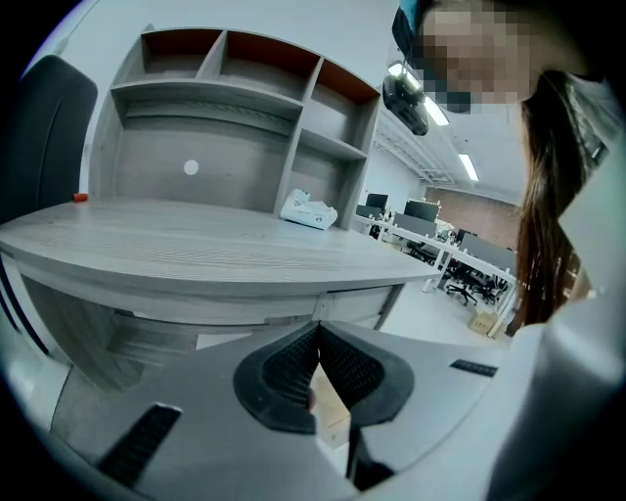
What's the depth of point (347, 141) in this frame (mm)? No need to be exact. 514
What's the depth of point (423, 194) in this frame (mm)? No need to be exact. 4084
What's the depth of point (246, 212) in this frame (mm)? No need to be exact. 409
What's the depth of point (424, 162) in this frame (mm)? No need to be exact. 3142
What's the depth of point (258, 159) in this frame (mm)? No need to be exact. 433
What's the depth of point (259, 199) in this frame (mm)? No need to be exact. 478
What distance is there between point (258, 159) and point (259, 199) (mm)? No need to be exact. 133
